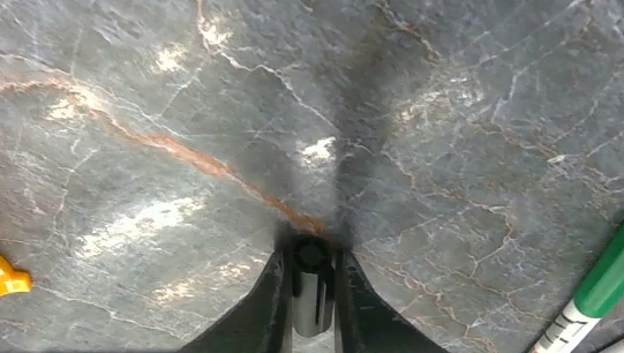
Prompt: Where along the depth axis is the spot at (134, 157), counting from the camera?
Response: 12 centimeters

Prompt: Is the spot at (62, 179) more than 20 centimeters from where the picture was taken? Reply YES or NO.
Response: NO

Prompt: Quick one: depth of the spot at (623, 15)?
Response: 9 centimeters

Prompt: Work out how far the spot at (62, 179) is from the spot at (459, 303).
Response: 13 centimeters

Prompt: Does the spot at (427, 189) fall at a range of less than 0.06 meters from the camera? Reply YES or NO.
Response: NO

